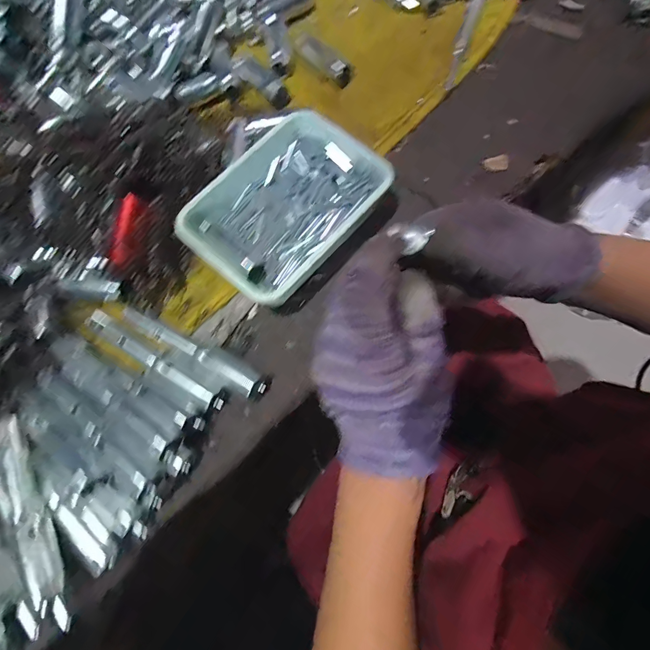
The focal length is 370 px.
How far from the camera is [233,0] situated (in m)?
0.421

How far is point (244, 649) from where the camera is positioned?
0.415 metres

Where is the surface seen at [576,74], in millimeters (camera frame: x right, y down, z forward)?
(301, -300, 443)

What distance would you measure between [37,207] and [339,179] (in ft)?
0.916

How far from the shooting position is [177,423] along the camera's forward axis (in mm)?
293

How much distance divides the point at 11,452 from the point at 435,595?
33.1cm

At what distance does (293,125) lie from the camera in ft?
1.207

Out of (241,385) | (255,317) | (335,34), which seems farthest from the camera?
(335,34)

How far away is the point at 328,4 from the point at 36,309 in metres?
0.471

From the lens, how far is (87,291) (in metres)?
0.337

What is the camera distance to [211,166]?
369mm

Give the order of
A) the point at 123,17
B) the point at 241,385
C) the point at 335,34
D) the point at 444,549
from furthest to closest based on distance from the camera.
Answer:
the point at 335,34
the point at 123,17
the point at 241,385
the point at 444,549

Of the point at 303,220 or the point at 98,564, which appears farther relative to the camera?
the point at 303,220

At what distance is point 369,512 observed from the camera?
25.9cm

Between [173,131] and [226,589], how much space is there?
531 mm

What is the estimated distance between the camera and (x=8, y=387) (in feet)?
1.018

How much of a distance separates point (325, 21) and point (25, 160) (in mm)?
365

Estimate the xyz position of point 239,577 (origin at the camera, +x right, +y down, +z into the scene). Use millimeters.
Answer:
(-110, 325, 477)

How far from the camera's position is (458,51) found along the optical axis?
40.7 centimetres

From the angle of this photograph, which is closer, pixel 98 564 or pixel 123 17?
pixel 98 564

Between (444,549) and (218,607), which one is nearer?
(444,549)

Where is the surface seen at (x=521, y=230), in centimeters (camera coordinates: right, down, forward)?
(12.5, -6.0, 23.4)

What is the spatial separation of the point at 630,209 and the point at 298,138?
0.774 metres
